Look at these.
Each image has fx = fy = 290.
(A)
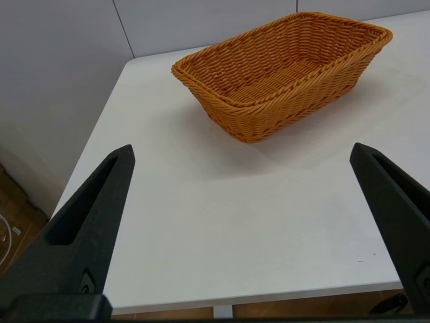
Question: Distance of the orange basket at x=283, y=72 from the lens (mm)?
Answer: 520

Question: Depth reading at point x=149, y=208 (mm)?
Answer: 363

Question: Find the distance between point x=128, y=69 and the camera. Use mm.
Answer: 667

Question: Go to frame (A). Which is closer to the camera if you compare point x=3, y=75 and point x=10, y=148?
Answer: point x=3, y=75

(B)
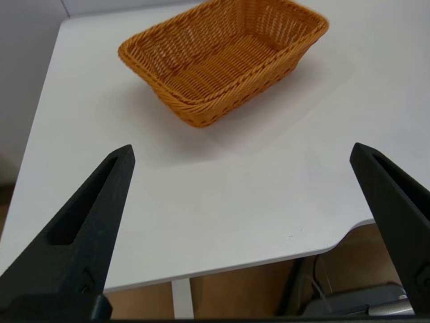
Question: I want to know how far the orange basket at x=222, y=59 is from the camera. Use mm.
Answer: 527

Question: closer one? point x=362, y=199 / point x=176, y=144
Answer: point x=362, y=199

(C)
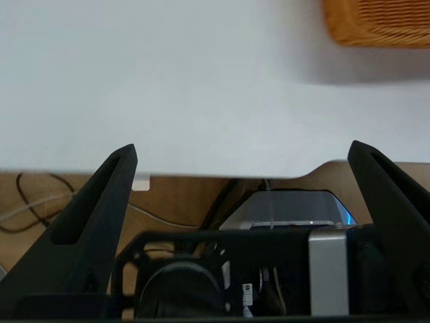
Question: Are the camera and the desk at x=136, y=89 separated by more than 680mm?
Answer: No.

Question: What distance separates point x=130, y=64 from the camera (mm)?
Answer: 350

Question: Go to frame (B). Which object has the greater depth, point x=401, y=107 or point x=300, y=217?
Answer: point x=401, y=107

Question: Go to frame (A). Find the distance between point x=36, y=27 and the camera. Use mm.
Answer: 658

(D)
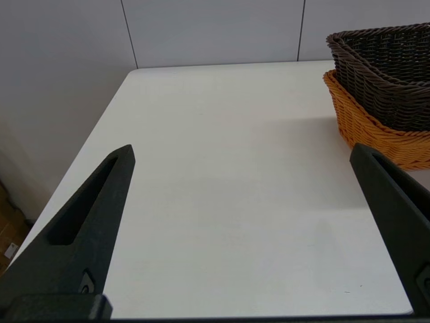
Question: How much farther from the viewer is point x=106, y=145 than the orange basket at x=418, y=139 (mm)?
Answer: 166

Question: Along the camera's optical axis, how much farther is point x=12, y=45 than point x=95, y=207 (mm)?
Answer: 609

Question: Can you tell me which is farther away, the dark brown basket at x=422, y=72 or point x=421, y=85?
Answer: dark brown basket at x=422, y=72

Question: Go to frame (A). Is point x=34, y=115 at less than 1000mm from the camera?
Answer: Yes.

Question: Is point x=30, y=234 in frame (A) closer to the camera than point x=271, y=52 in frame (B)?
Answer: No.

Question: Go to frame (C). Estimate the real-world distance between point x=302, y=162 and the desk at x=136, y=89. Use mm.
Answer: 223

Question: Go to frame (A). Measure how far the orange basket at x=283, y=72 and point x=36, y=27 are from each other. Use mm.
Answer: 557

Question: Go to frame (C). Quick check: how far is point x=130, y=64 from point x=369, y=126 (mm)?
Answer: 320

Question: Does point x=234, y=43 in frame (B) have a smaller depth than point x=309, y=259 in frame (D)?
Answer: No.

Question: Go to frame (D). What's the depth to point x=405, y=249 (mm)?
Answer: 83

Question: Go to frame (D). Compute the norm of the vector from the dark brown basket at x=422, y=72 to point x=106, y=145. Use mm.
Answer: 539

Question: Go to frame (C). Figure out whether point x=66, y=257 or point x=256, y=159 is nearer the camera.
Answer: point x=66, y=257

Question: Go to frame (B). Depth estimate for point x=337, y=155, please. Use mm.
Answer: 411

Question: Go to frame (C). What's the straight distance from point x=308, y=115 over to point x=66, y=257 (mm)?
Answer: 354

